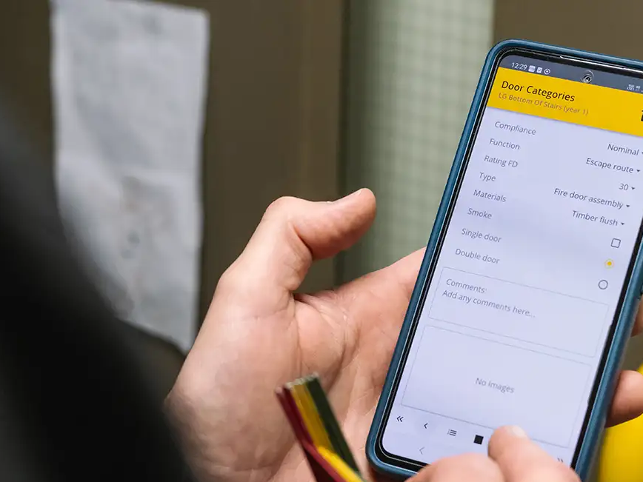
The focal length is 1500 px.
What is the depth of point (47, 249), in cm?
34.3
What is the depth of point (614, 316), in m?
0.54
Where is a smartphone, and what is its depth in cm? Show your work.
Position in the image: (534, 257)
Opposite edges: (410, 474), (615, 58)
Apparent size = √((615 − 410)² + (474 − 58)²) = 464 px
Real size ≈ 17.0 cm
Distance from the camera = focal length × real size / apparent size = 1500 × 17.0 / 464 = 55.0 cm
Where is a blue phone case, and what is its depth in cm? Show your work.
Position in the image: (636, 274)
Opposite edges: (405, 476), (640, 64)
Apparent size = √((640 − 405)² + (476 − 64)²) = 474 px
Real size ≈ 17.0 cm
Distance from the camera = focal length × real size / apparent size = 1500 × 17.0 / 474 = 53.8 cm
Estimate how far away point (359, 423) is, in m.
0.59
